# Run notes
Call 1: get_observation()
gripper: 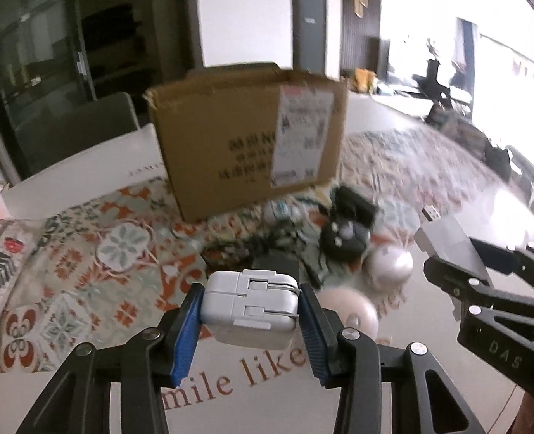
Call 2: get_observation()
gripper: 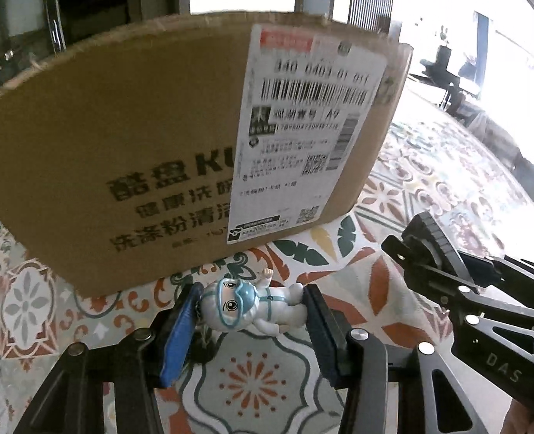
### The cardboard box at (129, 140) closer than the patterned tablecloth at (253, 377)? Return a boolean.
True

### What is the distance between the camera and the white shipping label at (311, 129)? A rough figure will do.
0.11 m

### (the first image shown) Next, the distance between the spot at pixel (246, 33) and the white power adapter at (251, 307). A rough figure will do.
1.58 m

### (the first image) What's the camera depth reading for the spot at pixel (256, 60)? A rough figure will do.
1.30 m

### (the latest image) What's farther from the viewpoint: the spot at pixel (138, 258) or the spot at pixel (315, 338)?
The spot at pixel (138, 258)

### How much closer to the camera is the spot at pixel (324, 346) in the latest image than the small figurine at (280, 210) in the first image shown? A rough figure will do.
0.20 m

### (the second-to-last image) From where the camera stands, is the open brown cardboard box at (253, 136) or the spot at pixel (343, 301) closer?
The spot at pixel (343, 301)

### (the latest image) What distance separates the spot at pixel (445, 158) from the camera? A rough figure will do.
0.31 m

